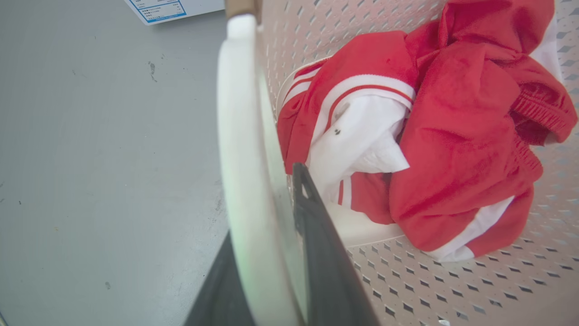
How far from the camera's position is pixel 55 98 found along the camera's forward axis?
38.5 cm

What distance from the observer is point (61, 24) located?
415mm
